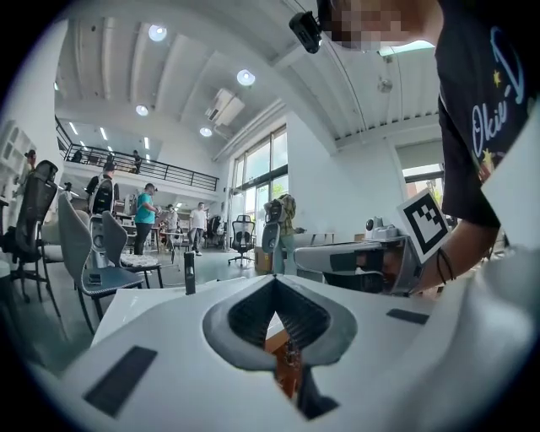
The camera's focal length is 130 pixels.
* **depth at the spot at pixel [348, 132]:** 79 in
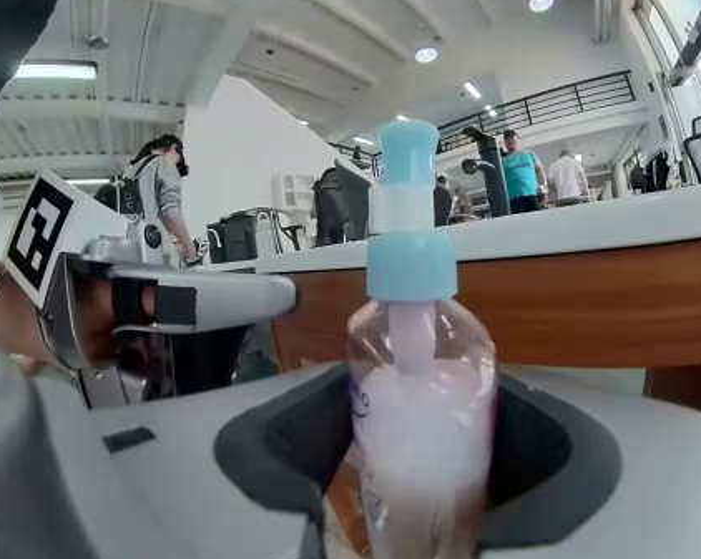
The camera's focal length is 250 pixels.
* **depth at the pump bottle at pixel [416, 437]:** 3 in
